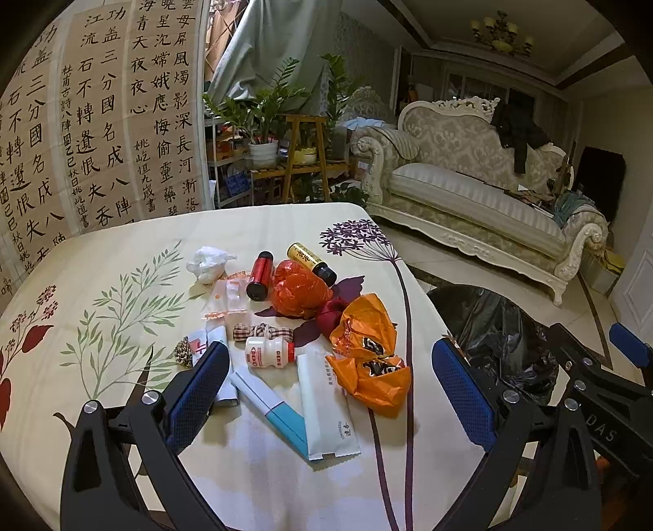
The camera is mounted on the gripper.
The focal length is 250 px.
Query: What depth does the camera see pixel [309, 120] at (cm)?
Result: 105.8
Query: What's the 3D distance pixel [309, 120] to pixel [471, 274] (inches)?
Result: 50.8
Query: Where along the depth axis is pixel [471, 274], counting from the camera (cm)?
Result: 139.5
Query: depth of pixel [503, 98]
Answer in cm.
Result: 329.9
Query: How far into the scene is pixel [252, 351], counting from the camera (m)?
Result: 0.182
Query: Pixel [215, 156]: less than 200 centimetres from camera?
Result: Yes.
